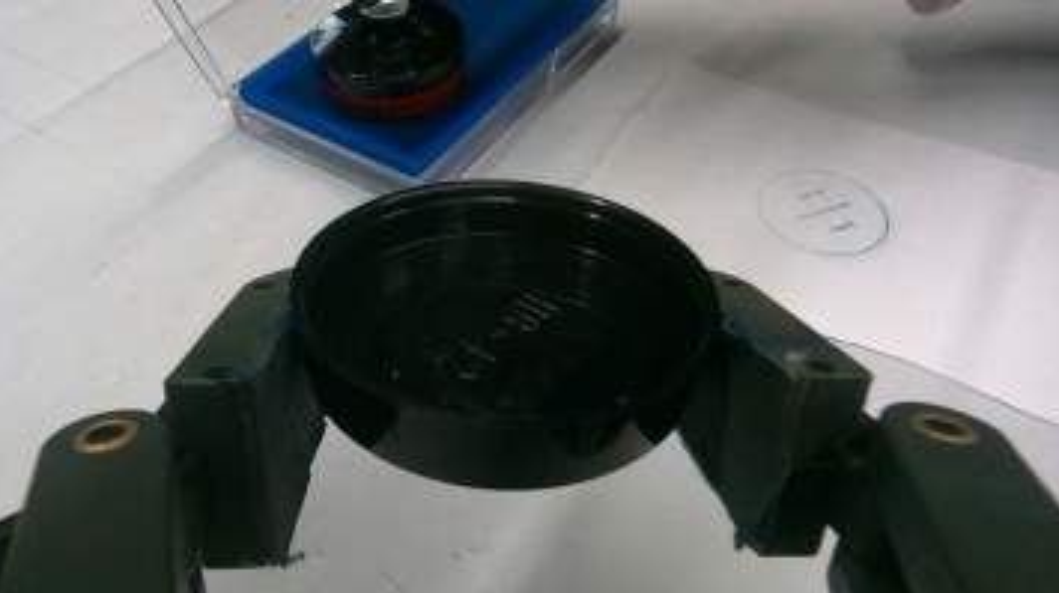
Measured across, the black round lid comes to 5.8 cm.
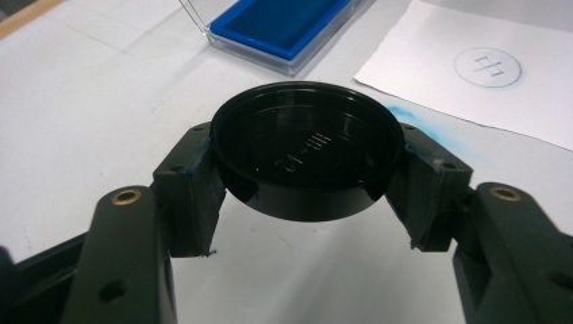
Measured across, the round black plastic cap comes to 5.3 cm.
